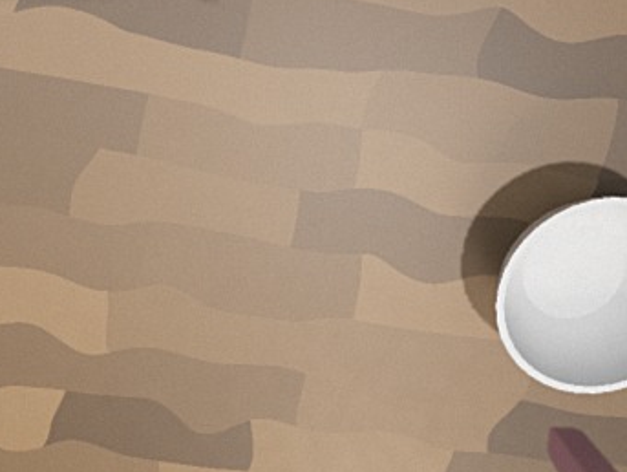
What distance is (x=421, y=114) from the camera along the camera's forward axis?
1.095ft

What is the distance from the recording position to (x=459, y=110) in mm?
335

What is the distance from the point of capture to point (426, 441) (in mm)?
394

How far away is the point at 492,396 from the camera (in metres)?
0.389

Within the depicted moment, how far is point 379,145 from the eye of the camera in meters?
0.336

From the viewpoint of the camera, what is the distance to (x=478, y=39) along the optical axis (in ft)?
1.067

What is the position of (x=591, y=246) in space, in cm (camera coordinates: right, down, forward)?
(12.1, 0.3, 36.2)

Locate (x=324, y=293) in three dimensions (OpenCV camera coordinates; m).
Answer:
(0.004, 0.026, 0.359)

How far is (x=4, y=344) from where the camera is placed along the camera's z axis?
348mm

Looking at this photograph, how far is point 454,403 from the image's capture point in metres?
0.388
